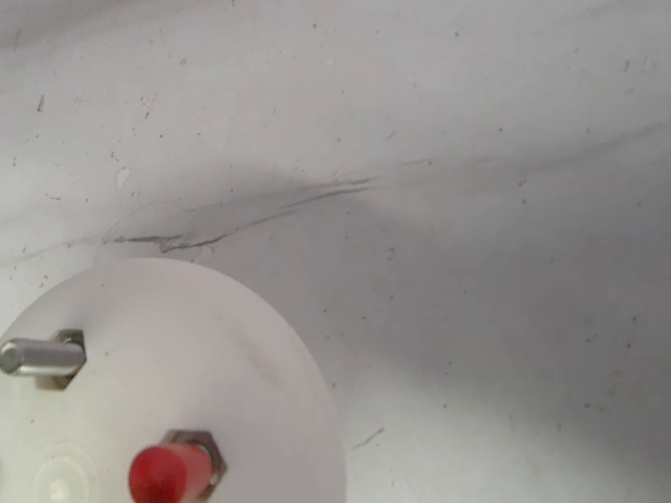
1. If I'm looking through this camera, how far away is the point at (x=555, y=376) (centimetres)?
~23.6 centimetres
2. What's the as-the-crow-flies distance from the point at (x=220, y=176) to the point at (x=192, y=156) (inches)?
~0.7 inches
